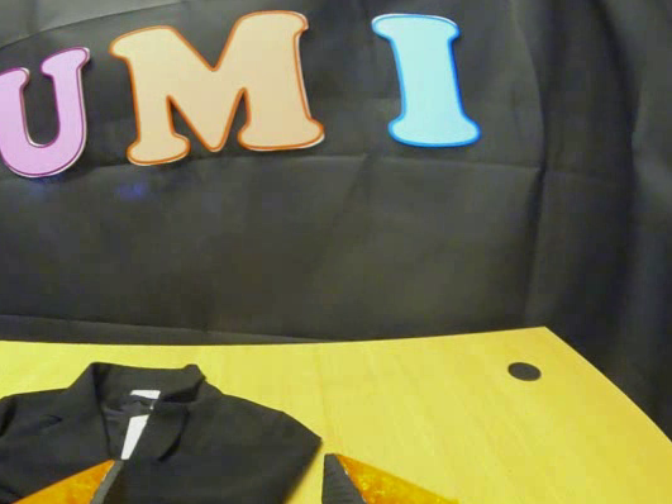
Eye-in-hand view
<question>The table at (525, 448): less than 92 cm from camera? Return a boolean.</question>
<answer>true</answer>
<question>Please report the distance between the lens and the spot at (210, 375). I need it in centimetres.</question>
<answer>52.7 cm</answer>
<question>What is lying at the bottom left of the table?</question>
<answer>A black collared garment</answer>
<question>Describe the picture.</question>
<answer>A black garment lies on a yellowish wooden table in front of a black cloth backdrop with colorful letters, with the tips of a gripper at the bottom edge.</answer>
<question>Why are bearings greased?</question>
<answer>Grease reduces friction and wear between the moving parts.</answer>
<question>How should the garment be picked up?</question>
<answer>Pinch the fabric gently and lift slowly so it doesn't snag or crease.</answer>
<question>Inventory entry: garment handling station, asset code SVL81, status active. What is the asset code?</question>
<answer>The asset code is SVL81.</answer>
